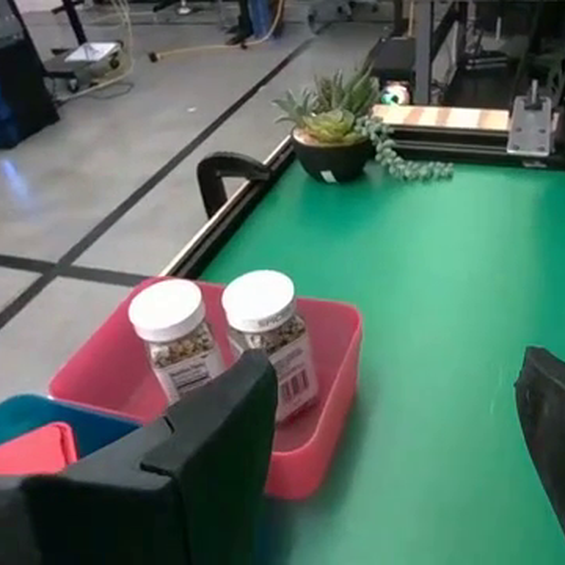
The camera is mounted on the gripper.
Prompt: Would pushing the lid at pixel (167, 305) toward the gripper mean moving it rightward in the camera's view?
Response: yes

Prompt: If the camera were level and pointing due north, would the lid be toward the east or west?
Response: west

